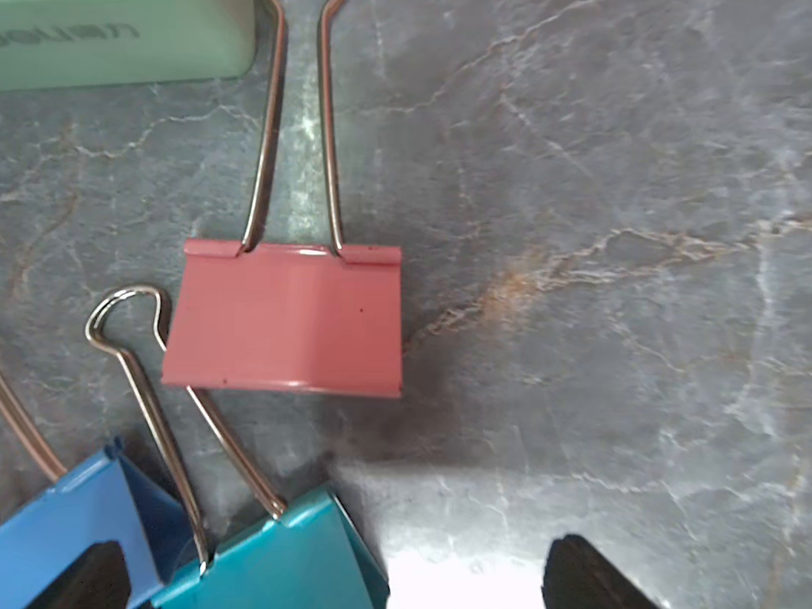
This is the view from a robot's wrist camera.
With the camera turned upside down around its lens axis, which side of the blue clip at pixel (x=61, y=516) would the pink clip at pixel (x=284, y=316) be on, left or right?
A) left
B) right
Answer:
A) left
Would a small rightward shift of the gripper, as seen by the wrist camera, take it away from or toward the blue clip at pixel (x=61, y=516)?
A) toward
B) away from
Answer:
B) away from
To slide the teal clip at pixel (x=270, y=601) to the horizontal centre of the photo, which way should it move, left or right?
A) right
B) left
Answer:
A) right
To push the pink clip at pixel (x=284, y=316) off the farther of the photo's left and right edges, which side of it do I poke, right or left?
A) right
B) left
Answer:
B) left
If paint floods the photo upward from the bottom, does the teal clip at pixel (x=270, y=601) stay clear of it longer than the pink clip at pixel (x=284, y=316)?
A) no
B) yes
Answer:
A) no
